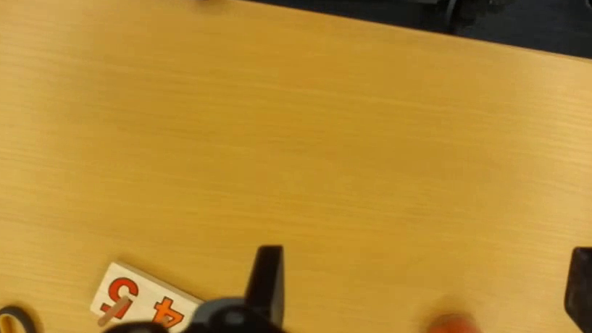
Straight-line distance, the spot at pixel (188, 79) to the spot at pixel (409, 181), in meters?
0.209 meters
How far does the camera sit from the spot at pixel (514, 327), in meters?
0.487 meters
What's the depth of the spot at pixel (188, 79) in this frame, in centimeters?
46.1 centimeters
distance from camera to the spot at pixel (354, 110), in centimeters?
45.5 centimeters
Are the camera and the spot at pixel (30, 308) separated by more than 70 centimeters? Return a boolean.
False
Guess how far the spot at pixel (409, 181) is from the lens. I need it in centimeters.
46.4 centimeters
